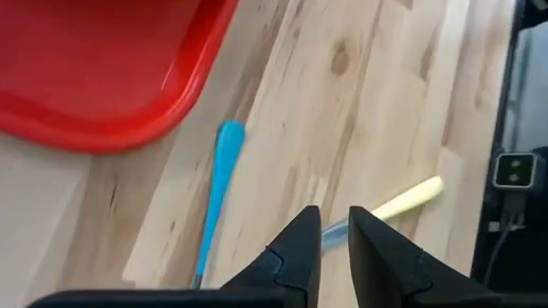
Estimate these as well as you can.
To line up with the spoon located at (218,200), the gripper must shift left.
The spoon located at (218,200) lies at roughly 24.9 cm from the camera.
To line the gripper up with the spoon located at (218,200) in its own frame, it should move 7.5 cm left and 5.4 cm down.
